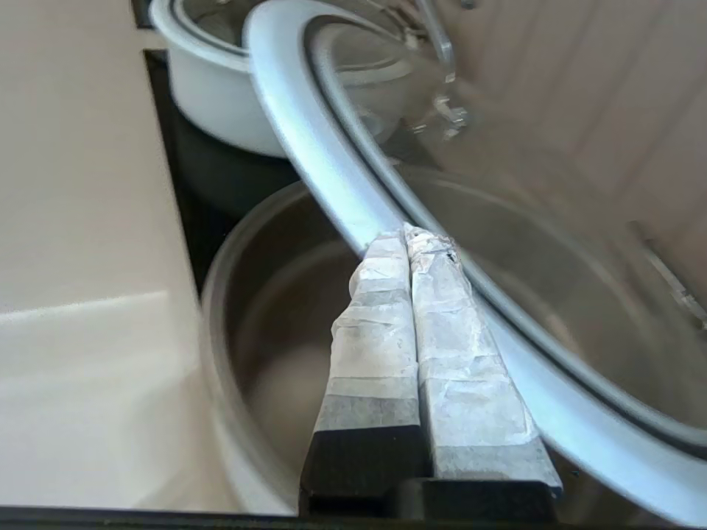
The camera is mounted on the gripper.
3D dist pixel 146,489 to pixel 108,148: 404 millimetres
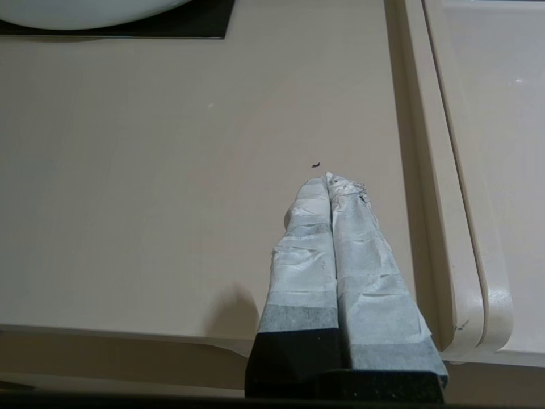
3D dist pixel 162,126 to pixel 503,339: 275 millimetres
